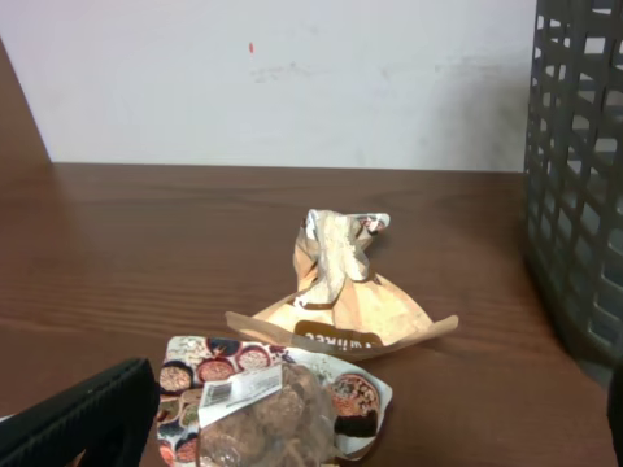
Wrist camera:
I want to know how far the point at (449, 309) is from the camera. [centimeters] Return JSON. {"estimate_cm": 35.3}
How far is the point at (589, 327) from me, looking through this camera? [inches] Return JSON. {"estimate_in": 10.1}
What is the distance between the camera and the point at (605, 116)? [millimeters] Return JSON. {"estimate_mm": 212}
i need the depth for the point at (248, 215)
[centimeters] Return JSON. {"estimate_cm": 51.9}
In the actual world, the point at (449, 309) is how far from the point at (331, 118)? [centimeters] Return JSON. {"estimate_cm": 33.6}
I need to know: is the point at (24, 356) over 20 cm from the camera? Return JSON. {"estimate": true}
